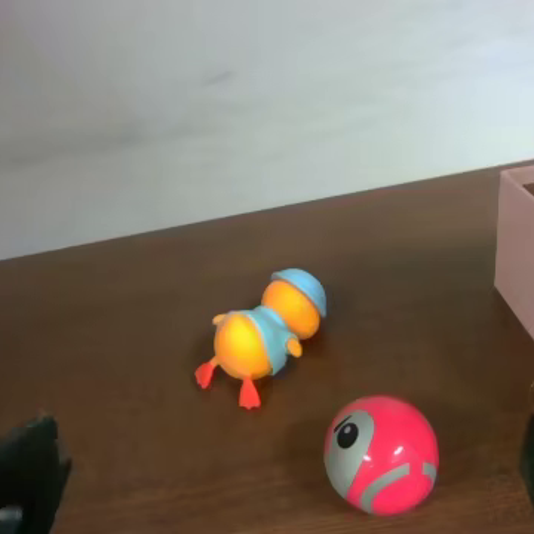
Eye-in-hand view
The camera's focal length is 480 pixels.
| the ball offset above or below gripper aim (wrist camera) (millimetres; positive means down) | 103 |
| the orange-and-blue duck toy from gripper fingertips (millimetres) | 242 |
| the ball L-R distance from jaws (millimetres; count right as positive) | 39 |
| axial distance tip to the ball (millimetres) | 94 |
